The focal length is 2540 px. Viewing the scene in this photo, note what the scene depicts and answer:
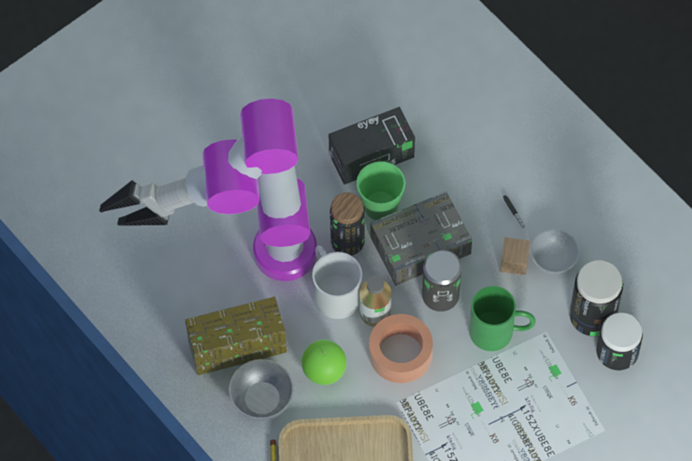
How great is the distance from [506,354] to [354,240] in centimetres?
33.3

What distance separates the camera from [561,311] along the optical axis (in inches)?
176.24

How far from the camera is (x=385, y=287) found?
4.387 meters

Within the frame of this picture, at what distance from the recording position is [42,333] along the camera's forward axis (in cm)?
431.6

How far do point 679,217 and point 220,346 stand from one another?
86.9 centimetres

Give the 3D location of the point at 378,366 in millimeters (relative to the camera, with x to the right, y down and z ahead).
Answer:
(56, 237, 4398)

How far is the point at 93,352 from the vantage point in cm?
404.4

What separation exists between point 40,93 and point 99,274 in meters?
0.390

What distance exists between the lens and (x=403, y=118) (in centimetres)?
455.9

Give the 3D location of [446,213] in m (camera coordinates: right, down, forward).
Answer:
(0.178, -0.030, 4.497)

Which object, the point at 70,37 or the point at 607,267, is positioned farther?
the point at 70,37

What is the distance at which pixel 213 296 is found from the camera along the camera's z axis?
4.495m

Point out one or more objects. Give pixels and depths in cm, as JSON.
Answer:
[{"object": "plug", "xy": [513, 209], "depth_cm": 455.5}]

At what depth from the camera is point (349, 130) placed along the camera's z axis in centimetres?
454.9

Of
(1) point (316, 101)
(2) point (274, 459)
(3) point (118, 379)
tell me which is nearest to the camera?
(3) point (118, 379)

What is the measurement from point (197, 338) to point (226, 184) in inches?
14.13

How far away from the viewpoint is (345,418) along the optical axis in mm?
4369
